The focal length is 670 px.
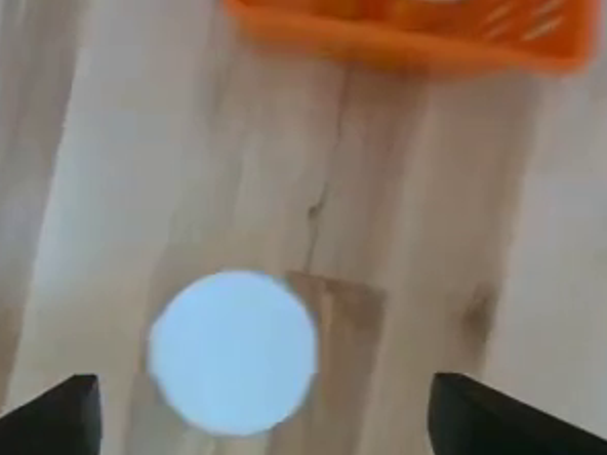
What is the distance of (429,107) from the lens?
0.265 metres

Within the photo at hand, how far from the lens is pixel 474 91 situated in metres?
0.270

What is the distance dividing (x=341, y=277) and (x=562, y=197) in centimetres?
9.4

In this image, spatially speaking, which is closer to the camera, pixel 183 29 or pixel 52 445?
pixel 52 445

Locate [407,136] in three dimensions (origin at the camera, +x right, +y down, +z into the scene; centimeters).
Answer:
(3.8, -3.4, 26.2)

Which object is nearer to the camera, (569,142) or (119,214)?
(119,214)

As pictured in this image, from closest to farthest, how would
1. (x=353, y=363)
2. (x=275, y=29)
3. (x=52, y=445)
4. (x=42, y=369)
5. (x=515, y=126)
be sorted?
(x=52, y=445) → (x=275, y=29) → (x=42, y=369) → (x=353, y=363) → (x=515, y=126)

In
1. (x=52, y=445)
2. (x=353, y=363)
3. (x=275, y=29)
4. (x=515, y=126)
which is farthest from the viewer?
(x=515, y=126)

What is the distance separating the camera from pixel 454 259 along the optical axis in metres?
0.264

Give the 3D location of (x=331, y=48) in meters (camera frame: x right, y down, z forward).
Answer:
(0.008, -0.061, 0.239)

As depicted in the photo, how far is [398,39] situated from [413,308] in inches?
4.05

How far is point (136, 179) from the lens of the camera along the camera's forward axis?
238 millimetres

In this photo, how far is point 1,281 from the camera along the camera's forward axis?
22.4cm

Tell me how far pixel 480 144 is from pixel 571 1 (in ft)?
0.203

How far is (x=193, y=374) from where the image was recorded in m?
0.174

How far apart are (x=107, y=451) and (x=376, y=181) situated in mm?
142

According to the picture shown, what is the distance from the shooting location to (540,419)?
89mm

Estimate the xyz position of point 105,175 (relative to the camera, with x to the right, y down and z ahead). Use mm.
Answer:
(-72, -19, 235)

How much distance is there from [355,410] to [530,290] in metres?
0.083

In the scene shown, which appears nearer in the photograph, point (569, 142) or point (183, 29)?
point (183, 29)

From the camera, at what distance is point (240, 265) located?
0.245 metres

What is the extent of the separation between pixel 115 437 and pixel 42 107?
4.81 inches

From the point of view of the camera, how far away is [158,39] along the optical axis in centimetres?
24.3
